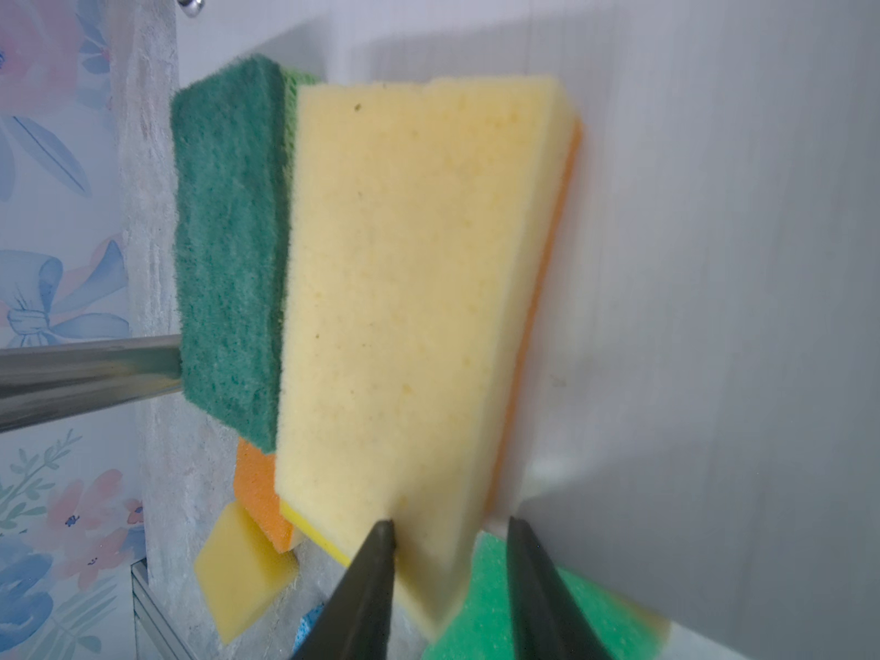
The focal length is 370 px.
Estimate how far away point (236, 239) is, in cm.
12.3
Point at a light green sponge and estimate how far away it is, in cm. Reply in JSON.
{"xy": [630, 631], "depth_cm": 12.8}
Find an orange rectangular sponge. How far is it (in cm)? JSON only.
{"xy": [253, 477], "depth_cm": 26.2}
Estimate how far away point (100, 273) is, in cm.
45.7
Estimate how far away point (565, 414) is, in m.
0.087
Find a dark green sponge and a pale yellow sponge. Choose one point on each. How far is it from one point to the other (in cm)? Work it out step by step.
Dark green sponge: at (231, 113), depth ≈ 11.7 cm
Pale yellow sponge: at (432, 170), depth ≈ 8.0 cm
Gap across the image ≈ 7.3 cm
Depth gap = 11.7 - 8.0 = 3.7 cm
Straight-line distance = sqrt(gap across the image^2 + depth gap^2) = sqrt(7.3^2 + 3.7^2) = 8.2 cm
